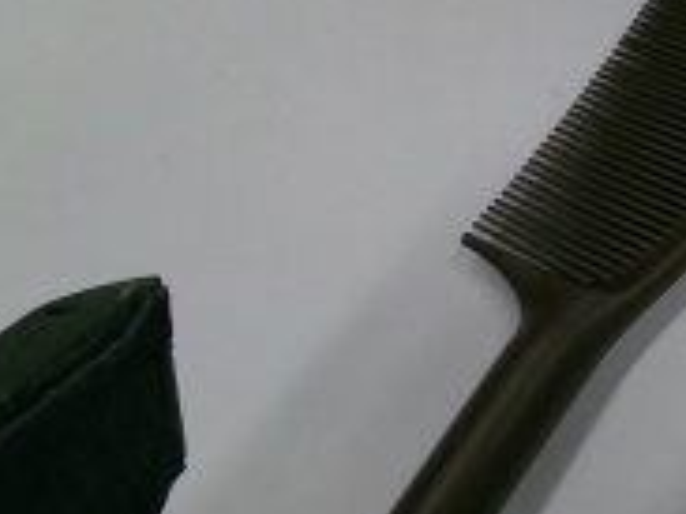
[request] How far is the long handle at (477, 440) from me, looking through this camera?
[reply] I'd estimate 16.6 cm.
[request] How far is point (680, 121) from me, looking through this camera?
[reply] I'd estimate 18.2 cm.
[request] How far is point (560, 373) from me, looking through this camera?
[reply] I'd estimate 16.6 cm.
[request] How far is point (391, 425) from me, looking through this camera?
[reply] I'd estimate 18.7 cm.
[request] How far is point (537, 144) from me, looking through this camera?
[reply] I'd estimate 20.1 cm.
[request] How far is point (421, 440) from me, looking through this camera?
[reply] I'd estimate 18.2 cm.
